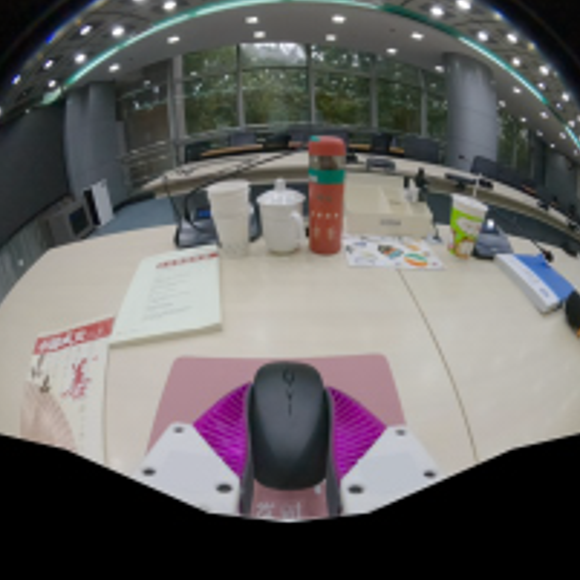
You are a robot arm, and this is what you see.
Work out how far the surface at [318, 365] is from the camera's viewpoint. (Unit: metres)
roughly 0.281 metres
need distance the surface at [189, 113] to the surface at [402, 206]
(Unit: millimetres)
roughly 5120 millimetres
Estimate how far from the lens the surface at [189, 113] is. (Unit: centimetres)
roughly 376.7 centimetres
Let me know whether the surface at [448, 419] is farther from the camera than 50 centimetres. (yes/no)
no
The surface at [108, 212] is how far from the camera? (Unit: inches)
roughly 128.6 inches
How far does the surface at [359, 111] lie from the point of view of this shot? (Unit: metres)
roughly 4.023 metres
